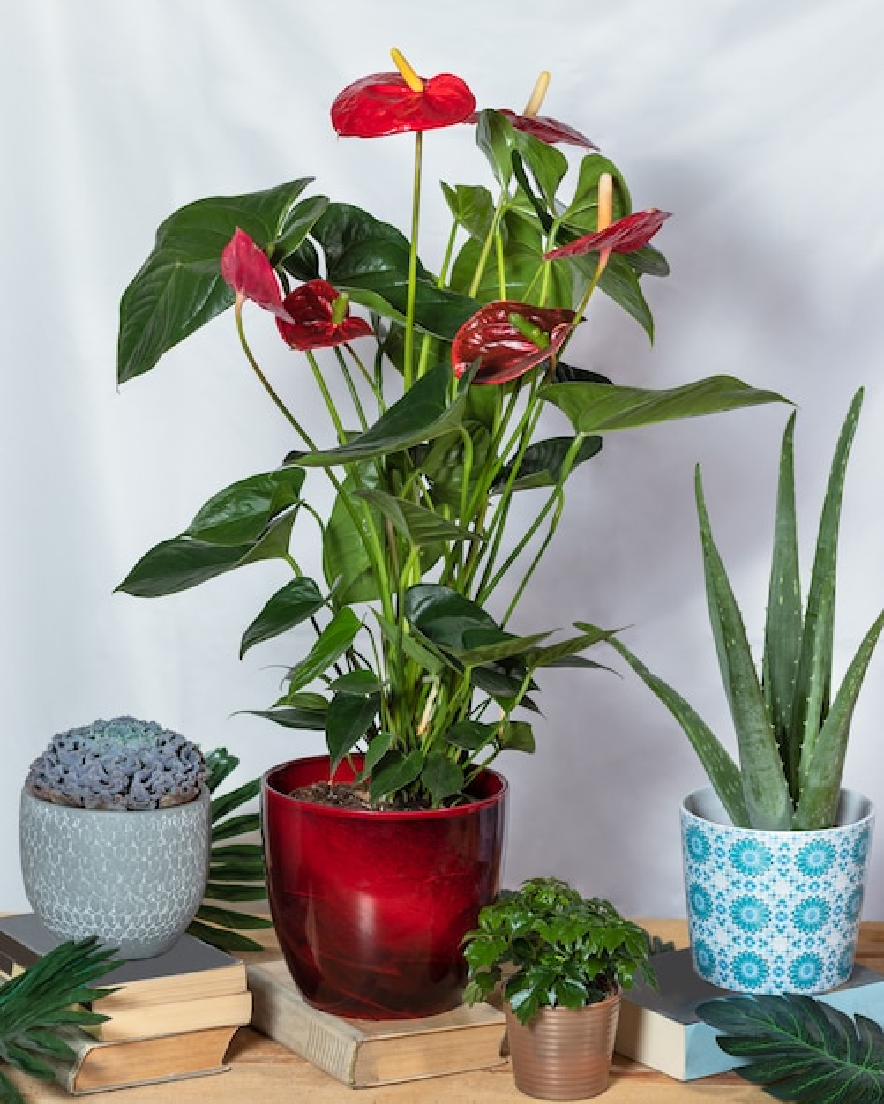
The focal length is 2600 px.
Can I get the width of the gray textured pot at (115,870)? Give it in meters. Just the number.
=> 0.12
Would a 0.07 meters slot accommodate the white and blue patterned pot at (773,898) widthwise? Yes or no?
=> No.
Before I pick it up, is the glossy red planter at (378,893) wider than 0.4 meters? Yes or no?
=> No.
